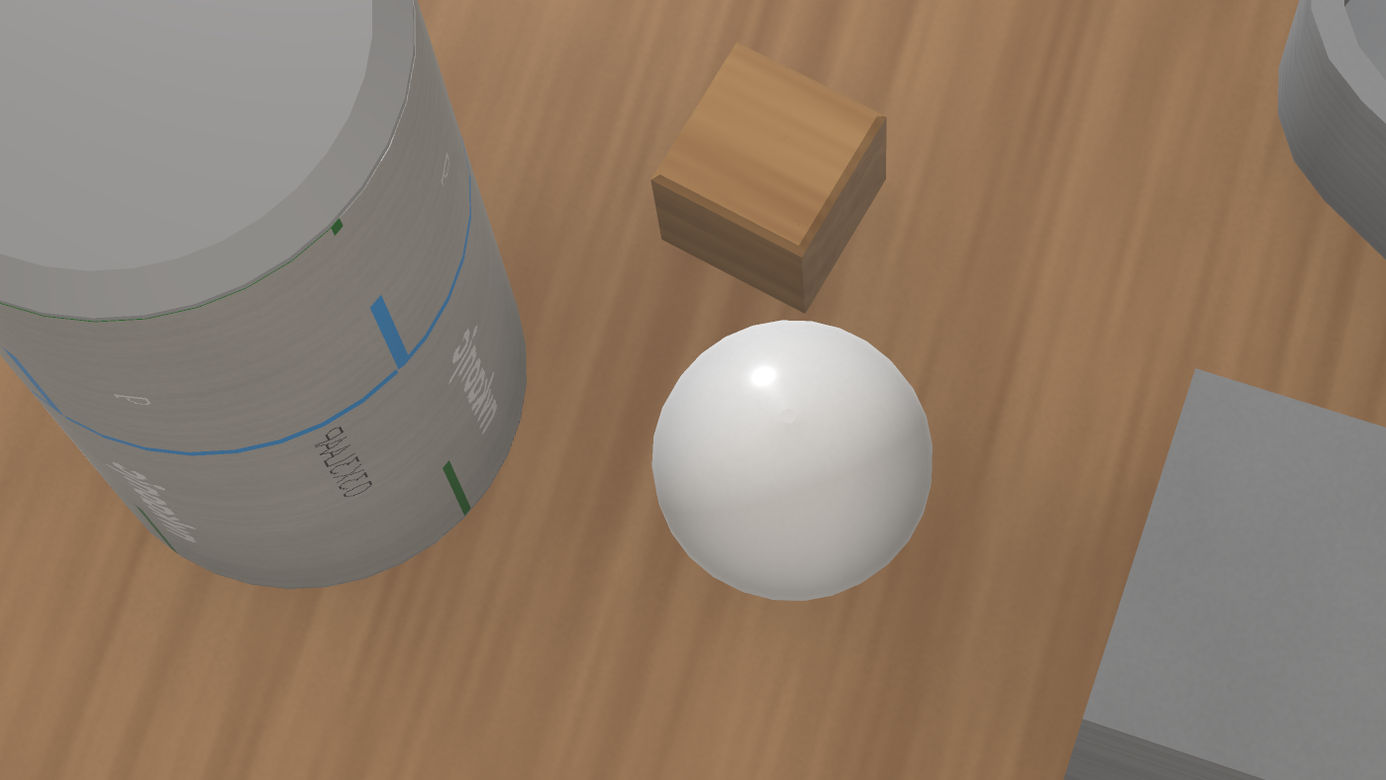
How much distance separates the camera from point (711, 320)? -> roughly 44.2 centimetres
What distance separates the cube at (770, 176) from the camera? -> roughly 42.2 centimetres
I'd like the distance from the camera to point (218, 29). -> roughly 32.7 centimetres
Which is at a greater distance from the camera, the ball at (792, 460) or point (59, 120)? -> the ball at (792, 460)
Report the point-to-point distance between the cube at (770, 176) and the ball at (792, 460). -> roughly 5.0 centimetres
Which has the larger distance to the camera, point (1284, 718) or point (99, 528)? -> point (99, 528)
